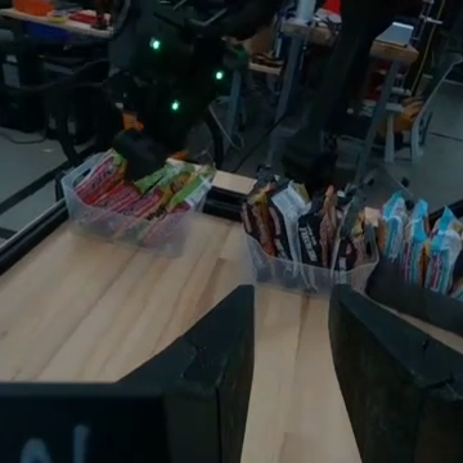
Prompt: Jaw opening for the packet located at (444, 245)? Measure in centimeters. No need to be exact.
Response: roughly 4 cm

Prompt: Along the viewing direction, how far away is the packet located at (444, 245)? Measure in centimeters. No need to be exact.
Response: roughly 57 cm

